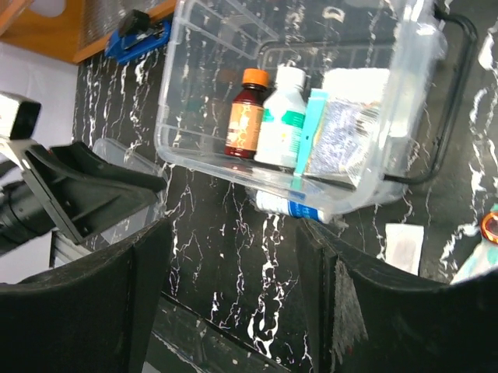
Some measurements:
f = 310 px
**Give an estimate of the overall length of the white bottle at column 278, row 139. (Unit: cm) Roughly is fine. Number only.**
10

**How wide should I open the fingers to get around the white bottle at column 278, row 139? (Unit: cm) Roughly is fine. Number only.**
4

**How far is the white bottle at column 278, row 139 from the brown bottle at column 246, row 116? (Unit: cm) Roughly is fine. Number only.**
5

